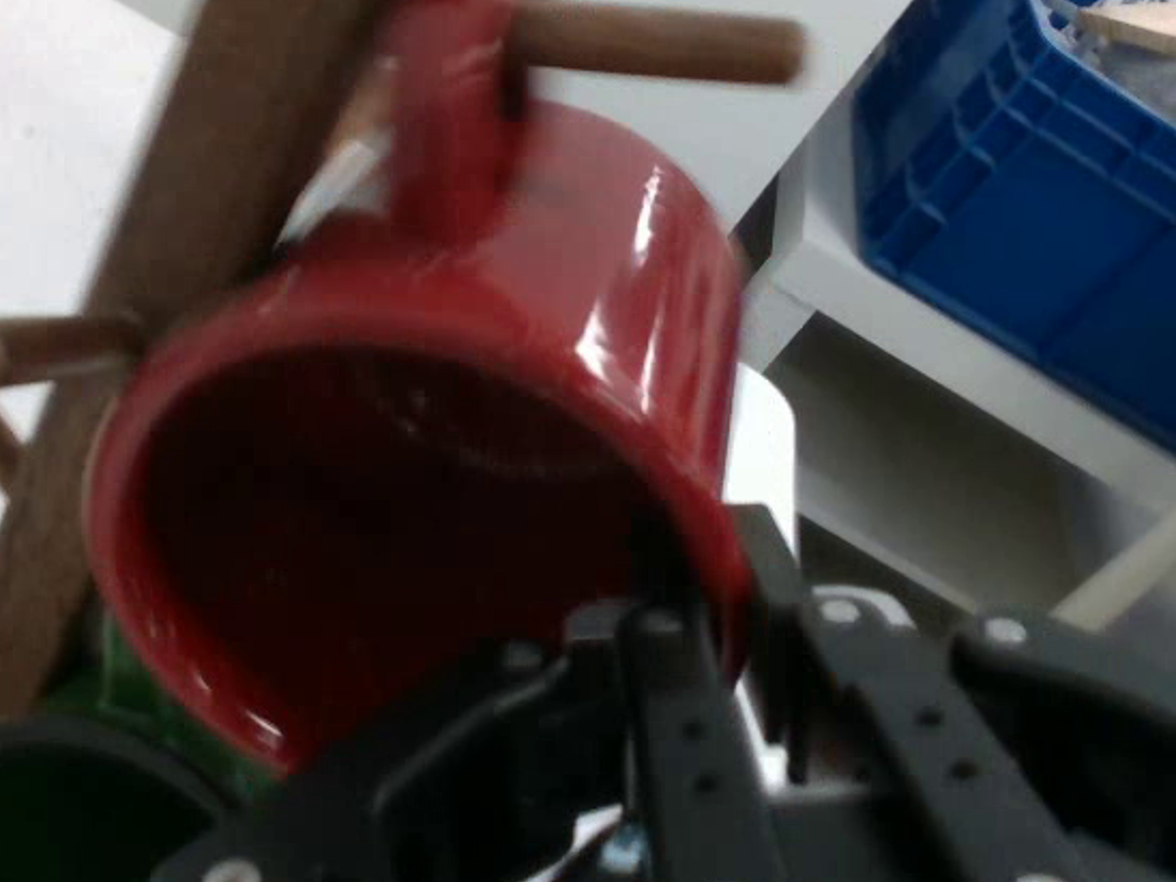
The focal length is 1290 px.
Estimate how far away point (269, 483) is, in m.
0.224
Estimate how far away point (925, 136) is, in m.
1.131
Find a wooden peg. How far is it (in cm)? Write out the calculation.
Pixel: (657, 39)
Edges: (516, 29), (806, 57)
Size in pixels = √((806 − 516)² + (57 − 29)²) = 291 px
Physical size ≈ 3.7 cm
Distance = focal length × physical size / size in pixels = 1290 × 3.7 / 291 = 16.4 cm
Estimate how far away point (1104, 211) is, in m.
1.050
